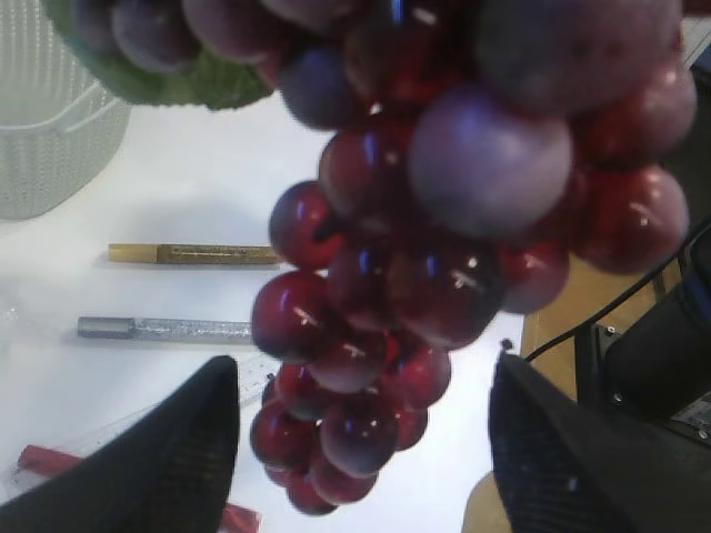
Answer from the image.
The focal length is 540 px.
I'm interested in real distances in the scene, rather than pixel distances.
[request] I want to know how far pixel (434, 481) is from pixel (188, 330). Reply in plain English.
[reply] From pixel (434, 481) to pixel (188, 330) it is 190 mm.
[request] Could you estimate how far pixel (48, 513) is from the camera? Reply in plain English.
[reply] Pixel (48, 513) appears at a camera distance of 64 mm.
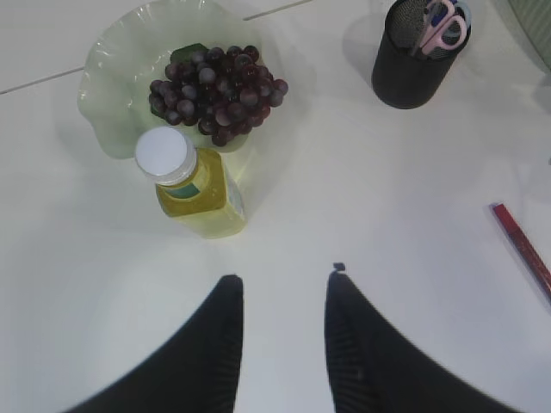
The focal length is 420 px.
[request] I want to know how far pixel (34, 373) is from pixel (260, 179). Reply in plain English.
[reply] From pixel (34, 373) to pixel (260, 179) it is 325 mm.
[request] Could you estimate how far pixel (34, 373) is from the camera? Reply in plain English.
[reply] Pixel (34, 373) appears at a camera distance of 463 mm.
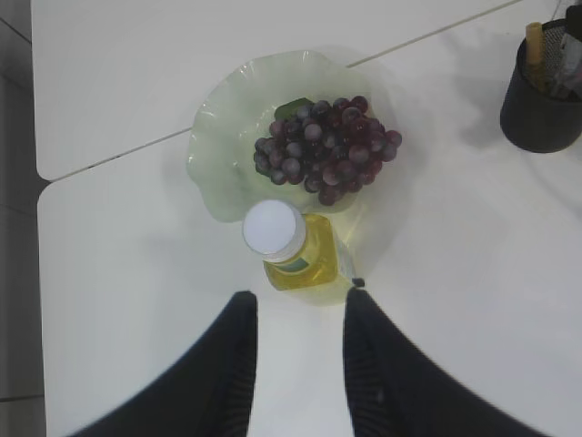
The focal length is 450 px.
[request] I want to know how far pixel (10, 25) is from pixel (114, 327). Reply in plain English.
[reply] From pixel (10, 25) to pixel (114, 327) it is 951 mm.
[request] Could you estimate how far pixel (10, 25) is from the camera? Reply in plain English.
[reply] Pixel (10, 25) appears at a camera distance of 1107 mm.
